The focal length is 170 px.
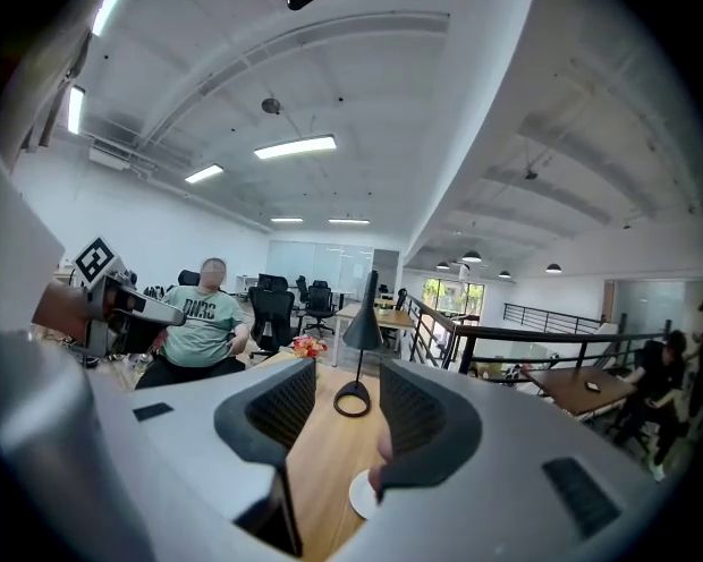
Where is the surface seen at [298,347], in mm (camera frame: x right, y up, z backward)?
(-228, -289, -696)

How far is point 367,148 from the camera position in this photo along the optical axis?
2685mm

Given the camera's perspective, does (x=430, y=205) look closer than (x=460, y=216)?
Yes

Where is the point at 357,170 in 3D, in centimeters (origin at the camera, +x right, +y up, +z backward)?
(14.4, 246.8, -340.6)

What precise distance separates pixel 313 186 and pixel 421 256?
166.92 inches

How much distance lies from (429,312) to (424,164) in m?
2.86

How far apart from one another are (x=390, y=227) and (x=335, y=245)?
1972 mm

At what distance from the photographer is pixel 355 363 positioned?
7.808 ft

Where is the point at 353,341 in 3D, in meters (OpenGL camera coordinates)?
(0.006, -0.197, -0.536)

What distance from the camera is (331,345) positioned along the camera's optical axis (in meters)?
2.91

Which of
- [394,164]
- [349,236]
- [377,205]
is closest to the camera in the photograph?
[394,164]

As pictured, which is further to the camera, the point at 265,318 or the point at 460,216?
the point at 460,216

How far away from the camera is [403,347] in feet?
9.28

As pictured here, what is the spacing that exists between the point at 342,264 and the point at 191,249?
4.76 m

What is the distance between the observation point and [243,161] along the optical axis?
310.5 cm

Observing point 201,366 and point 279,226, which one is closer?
point 201,366

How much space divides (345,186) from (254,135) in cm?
247.1

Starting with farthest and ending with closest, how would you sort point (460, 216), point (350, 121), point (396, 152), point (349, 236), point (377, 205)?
point (349, 236) → point (377, 205) → point (460, 216) → point (396, 152) → point (350, 121)

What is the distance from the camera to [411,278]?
226.33 inches

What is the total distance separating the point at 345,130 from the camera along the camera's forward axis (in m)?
2.29

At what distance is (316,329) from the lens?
11.721 ft

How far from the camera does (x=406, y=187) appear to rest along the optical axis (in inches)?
147.05

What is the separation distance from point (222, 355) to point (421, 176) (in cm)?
426.4
